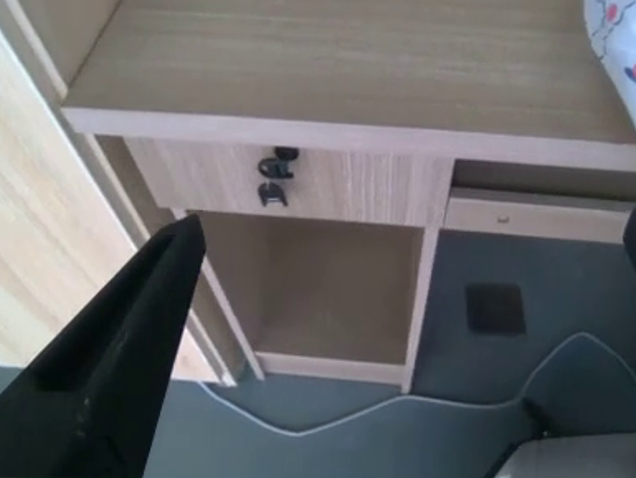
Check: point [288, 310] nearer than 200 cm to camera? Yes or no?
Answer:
yes
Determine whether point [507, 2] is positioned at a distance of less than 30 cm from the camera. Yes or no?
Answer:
no
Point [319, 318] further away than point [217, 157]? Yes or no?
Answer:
yes
